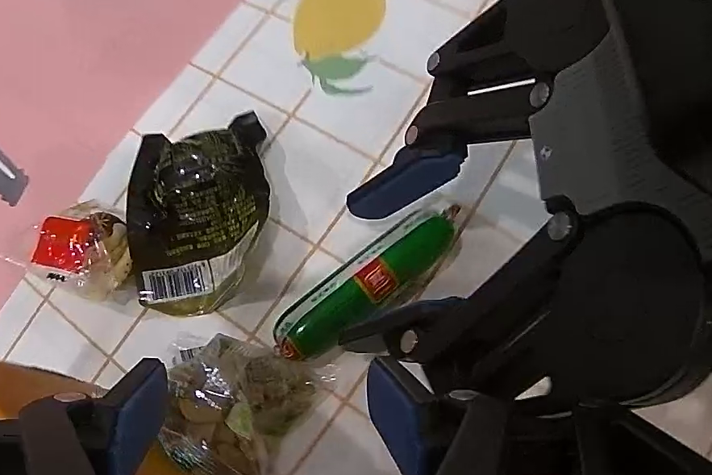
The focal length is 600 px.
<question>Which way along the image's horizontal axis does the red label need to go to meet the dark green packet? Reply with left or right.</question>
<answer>Right.</answer>
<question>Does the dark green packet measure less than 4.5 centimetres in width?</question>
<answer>No.</answer>
